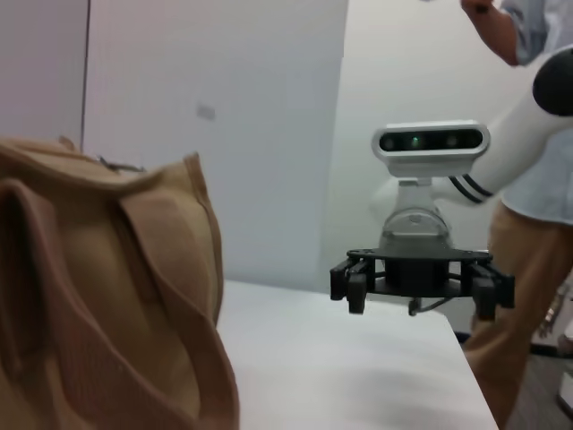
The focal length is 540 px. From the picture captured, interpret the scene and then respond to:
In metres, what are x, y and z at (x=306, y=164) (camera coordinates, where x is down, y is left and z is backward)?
(-0.086, -0.042, -0.878)

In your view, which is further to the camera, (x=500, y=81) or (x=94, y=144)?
(x=500, y=81)

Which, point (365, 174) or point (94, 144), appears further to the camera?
point (365, 174)

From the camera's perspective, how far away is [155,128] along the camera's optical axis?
89.7cm

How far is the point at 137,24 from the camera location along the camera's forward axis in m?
0.875

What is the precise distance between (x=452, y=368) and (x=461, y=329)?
5.925 feet

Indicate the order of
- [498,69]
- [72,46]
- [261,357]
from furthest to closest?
[498,69] → [72,46] → [261,357]

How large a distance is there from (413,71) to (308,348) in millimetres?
1721

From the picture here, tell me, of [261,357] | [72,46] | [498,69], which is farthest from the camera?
[498,69]

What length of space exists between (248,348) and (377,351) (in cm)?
15.6

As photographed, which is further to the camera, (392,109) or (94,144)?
(392,109)

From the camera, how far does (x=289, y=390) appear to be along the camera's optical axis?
0.537m

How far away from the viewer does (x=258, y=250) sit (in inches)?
35.73

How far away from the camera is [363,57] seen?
213.1 cm

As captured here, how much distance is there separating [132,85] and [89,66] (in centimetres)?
7.5

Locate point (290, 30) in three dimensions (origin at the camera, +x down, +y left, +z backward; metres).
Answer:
(-0.289, -0.015, -0.849)

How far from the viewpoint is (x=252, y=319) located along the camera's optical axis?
0.728 m

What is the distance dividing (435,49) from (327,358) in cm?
177.8

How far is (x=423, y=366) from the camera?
62.2 cm

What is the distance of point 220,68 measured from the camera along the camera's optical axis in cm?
87.0

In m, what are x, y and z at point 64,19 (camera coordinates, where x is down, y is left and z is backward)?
(-0.294, 0.321, -0.817)

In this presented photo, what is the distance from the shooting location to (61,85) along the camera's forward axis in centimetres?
83.3

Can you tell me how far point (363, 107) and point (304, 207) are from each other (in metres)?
1.373
